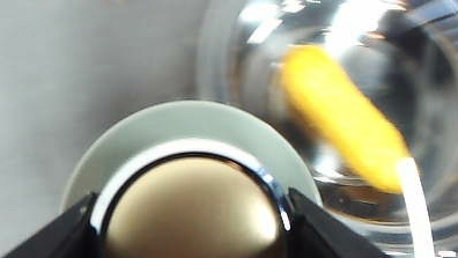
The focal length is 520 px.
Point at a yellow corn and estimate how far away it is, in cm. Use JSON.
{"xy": [320, 93], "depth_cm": 38.1}
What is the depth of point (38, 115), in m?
0.495
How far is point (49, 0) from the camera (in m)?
0.530
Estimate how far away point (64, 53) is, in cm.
51.3
